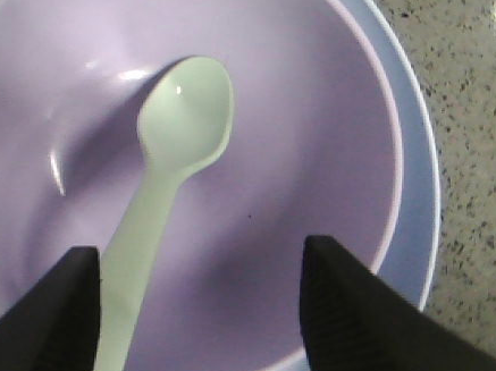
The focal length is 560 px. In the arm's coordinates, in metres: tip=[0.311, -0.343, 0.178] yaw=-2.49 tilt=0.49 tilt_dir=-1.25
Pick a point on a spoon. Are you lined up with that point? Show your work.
Spoon: pixel (186, 112)
Going straight down, the gripper lands at: (168, 251)
Offset right in the image ≈ 0.010 m
Offset up in the image ≈ 0.045 m
Image right, in the arm's axes = (cos(yaw), sin(yaw)) = (cos(-2.49), sin(-2.49)) = (-0.795, -0.606)
Image up, in the arm's axes = (-sin(yaw), cos(yaw)) = (0.606, -0.795)
Move = offset right · image right + offset up · image up = 0.010 · (-0.795, -0.606) + 0.045 · (0.606, -0.795) = (0.019, -0.042) m
New position = tip + move = (0.311, -0.343) + (0.019, -0.042) = (0.330, -0.385) m
Length of the move = √(0.019² + (-0.042)²) = 0.046 m
Lined up (within 0.02 m)? 0.046 ≥ 0.02, so no
